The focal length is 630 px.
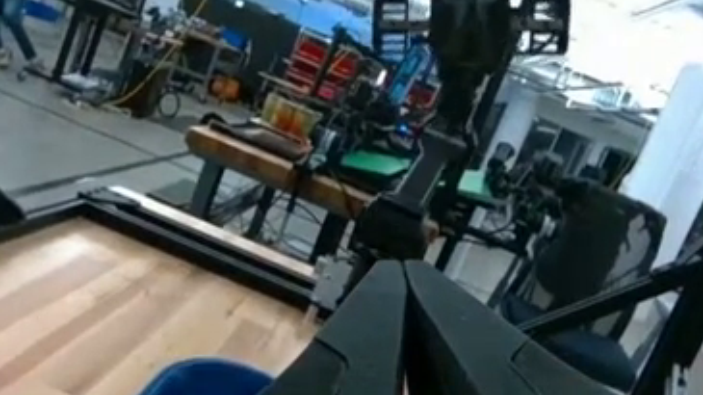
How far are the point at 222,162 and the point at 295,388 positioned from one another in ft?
5.824

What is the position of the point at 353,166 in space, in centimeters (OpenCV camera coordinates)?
(0.6, -9.5, 190.4)

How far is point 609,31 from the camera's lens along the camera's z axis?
16.739 ft

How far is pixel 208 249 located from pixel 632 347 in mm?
2989

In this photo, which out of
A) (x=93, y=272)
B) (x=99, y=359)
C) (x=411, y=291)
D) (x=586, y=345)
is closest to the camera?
(x=411, y=291)

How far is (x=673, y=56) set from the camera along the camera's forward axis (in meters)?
5.008

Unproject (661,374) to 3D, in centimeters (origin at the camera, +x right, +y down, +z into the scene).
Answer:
(36.7, 20.9, 73.8)

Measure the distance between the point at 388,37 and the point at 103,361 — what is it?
390mm

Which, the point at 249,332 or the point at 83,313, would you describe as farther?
the point at 249,332

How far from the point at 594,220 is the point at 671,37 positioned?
117.90 inches

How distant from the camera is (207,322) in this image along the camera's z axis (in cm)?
62.9

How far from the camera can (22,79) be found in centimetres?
528.2

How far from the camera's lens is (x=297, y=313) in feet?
2.446

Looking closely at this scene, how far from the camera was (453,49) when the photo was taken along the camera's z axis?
0.563m

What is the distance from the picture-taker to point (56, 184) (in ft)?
11.283

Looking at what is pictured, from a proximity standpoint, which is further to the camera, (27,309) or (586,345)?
(586,345)

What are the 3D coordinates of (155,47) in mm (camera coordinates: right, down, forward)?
(-1806, -1383, 5690)

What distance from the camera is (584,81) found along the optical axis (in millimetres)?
5152

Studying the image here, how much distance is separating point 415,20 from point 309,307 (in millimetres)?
360

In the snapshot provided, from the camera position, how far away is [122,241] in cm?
74.3

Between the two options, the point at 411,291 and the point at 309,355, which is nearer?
the point at 309,355

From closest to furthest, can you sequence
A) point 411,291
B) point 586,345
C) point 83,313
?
1. point 411,291
2. point 83,313
3. point 586,345

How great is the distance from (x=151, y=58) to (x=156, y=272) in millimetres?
5432
